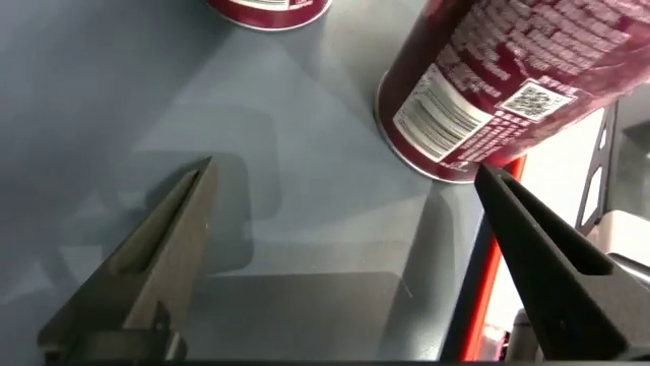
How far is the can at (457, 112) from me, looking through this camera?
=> Approximately 107mm.
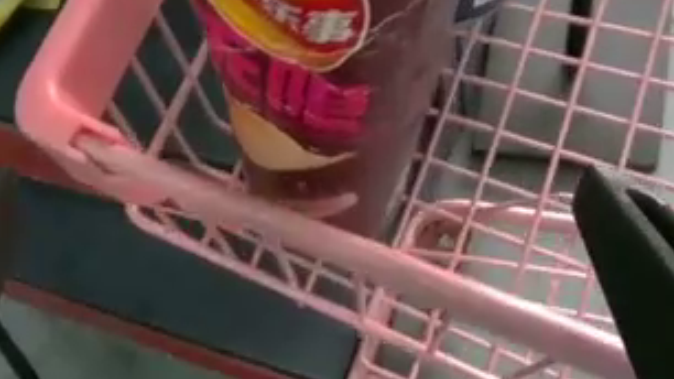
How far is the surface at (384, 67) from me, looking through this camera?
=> Approximately 171mm.
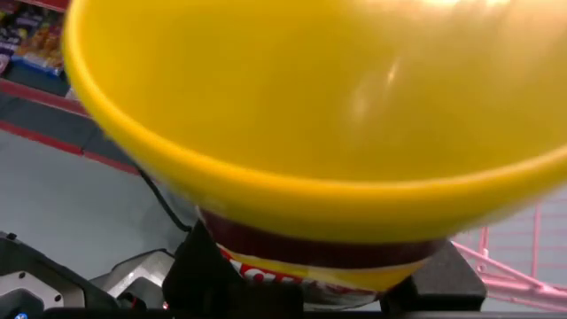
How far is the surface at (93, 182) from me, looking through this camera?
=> Approximately 1179mm.
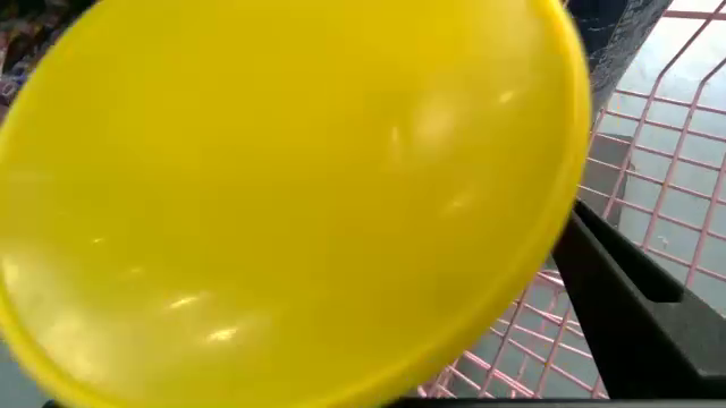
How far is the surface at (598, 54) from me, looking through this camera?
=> Approximately 116mm.
